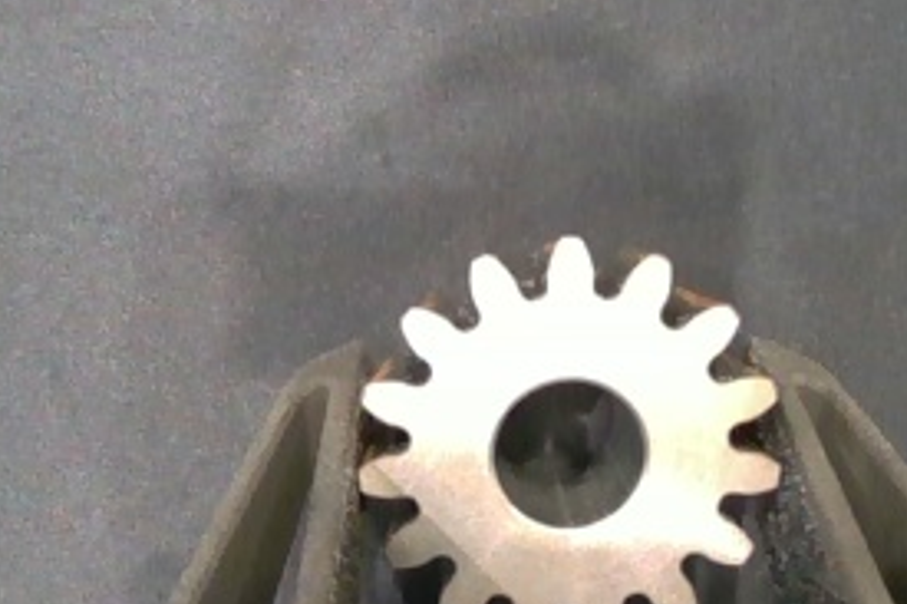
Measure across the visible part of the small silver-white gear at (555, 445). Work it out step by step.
True size ≈ 3.4 cm
Edges: (407, 445), (737, 445)
Size in the image = 737 - 407 = 330 px
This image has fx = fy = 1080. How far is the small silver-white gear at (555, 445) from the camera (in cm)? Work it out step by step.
Depth = focal length * true size / size in the image = 1080 * 3.4 / 330 = 11.1 cm
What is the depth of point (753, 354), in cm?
11.7
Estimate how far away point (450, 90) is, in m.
0.12
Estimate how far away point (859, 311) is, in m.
0.13
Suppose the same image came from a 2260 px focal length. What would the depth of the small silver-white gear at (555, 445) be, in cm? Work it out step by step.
Depth = focal length * true size / size in the image = 2260 * 3.4 / 330 = 23.3 cm
